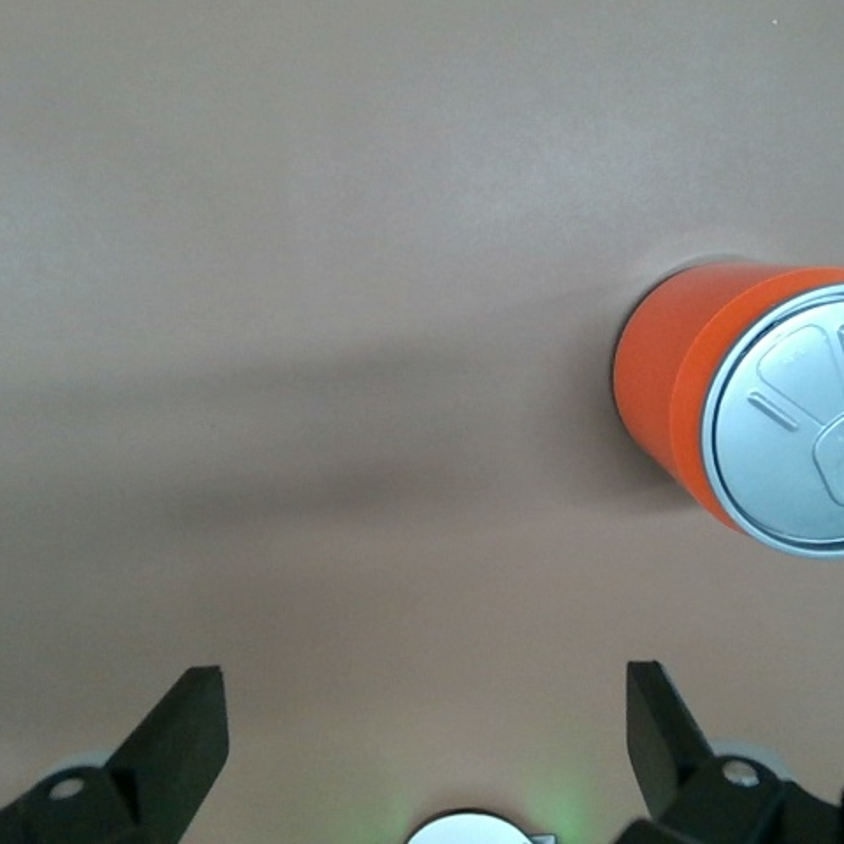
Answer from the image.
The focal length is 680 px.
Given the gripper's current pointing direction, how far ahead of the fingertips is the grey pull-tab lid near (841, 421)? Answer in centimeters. 23 centimeters
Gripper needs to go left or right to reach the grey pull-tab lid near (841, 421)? right
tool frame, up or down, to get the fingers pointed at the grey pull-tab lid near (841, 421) up
